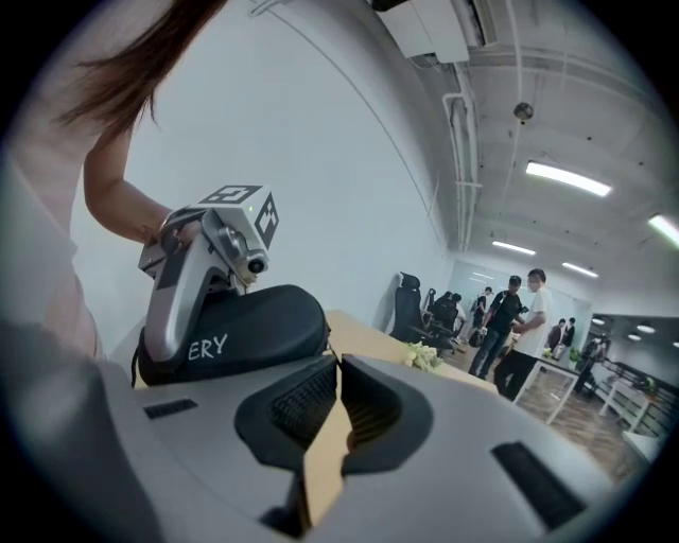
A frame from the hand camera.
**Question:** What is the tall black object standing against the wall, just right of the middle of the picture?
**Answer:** It is a black office chair with a high back.

**Question:** whats closer to the camera the spot at pixel column 361, row 337 or the case at pixel column 239, row 329
**Answer:** The case.

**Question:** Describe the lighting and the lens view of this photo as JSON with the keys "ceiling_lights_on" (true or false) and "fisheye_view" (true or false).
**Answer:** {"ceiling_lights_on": true, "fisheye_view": true}

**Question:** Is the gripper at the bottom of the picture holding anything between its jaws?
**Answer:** No, nothing appears to be held between its dark jaws.

